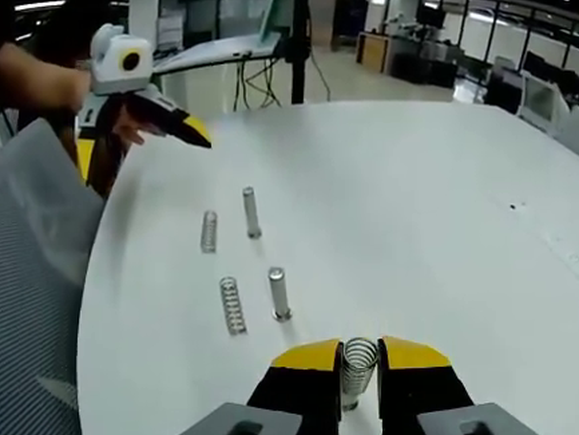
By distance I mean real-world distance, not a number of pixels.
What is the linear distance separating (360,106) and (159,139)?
1.631ft

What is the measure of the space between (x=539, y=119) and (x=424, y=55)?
11.160ft

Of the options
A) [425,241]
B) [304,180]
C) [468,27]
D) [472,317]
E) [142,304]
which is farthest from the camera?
[468,27]

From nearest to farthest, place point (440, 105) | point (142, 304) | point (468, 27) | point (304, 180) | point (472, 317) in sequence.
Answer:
point (472, 317) < point (142, 304) < point (304, 180) < point (440, 105) < point (468, 27)

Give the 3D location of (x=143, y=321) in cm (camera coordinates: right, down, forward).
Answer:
(-14.2, 9.5, 23.0)

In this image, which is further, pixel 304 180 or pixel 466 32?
pixel 466 32

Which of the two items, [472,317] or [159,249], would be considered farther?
[159,249]

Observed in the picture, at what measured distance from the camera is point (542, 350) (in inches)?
6.59

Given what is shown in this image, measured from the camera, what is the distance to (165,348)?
211mm

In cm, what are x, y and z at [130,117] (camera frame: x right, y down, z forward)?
(-20.6, -12.1, 30.0)

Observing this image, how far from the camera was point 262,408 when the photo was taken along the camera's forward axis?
65mm

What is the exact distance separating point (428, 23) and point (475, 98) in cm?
155.5

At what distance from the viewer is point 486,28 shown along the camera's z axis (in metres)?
3.73

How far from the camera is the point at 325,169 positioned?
0.43 meters

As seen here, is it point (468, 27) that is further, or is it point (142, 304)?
point (468, 27)

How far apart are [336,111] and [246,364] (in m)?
0.60

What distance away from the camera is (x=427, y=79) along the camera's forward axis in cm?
413.7

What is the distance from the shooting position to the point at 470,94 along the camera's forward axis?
380.2 centimetres

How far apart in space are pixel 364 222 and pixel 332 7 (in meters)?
6.43

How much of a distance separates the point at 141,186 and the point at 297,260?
291 millimetres

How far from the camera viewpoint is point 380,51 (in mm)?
4227

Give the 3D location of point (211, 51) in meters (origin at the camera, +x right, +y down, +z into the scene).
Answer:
(-0.199, -0.375, 0.561)

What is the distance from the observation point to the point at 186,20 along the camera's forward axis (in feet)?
13.83
